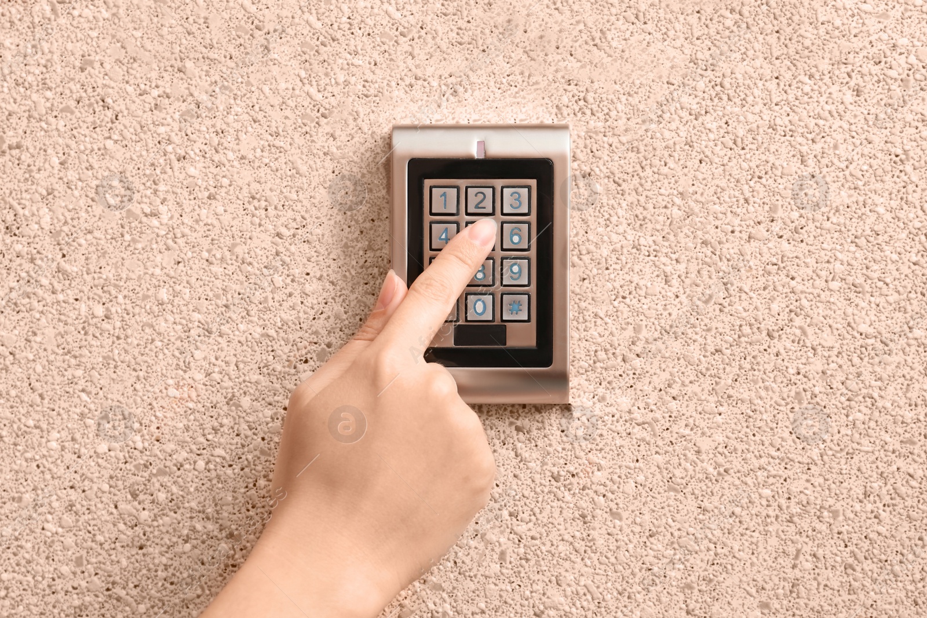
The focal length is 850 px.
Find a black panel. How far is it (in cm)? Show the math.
Position in the image: (540, 264)
Edges: (469, 158), (517, 366)
Apparent span = √((517 − 469)² + (366 − 158)²) = 213 px
Actual span ≈ 9.1 cm
Depth = focal length × actual span ÷ apparent span = 850 × 9.1 ÷ 213 = 36.3 cm
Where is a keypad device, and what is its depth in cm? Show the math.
Position in the image: (517, 262)
Edges: (464, 126), (523, 401)
Apparent span = √((523 − 464)² + (401 − 126)²) = 281 px
Actual span ≈ 12.0 cm
Depth = focal length × actual span ÷ apparent span = 850 × 12.0 ÷ 281 = 36.3 cm
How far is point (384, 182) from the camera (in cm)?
37.7
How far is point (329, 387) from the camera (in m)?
0.344
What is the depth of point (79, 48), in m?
0.380
